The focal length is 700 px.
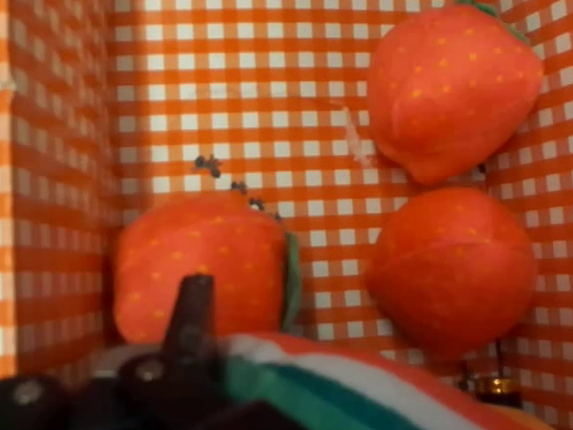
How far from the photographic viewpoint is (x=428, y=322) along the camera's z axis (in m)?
0.211

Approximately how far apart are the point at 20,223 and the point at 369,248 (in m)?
0.132

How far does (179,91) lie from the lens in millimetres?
235

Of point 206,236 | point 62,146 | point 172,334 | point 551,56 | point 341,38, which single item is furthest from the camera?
point 341,38

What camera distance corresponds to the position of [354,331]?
237mm

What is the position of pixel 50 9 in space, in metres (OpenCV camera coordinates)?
(-0.056, -0.049, 0.163)

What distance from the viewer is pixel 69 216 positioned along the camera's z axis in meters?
0.168

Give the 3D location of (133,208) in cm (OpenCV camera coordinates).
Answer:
(-5.1, -0.2, 22.9)

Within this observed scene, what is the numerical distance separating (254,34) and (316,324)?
0.332 ft

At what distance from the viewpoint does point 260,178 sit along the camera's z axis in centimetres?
23.7

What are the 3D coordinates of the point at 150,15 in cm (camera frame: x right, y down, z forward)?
(-4.6, -6.8, 23.6)

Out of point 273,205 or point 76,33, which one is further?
point 273,205

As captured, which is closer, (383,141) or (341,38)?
(383,141)

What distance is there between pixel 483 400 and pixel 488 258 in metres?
0.063

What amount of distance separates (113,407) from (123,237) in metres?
0.085

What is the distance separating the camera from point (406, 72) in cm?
21.0

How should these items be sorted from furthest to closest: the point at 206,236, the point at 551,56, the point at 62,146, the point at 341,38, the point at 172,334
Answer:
1. the point at 341,38
2. the point at 551,56
3. the point at 206,236
4. the point at 62,146
5. the point at 172,334

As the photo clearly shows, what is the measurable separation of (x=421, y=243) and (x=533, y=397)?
7.2 centimetres

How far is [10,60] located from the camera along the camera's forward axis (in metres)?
0.139

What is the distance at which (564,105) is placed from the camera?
217 millimetres

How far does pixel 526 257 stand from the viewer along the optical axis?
0.678ft
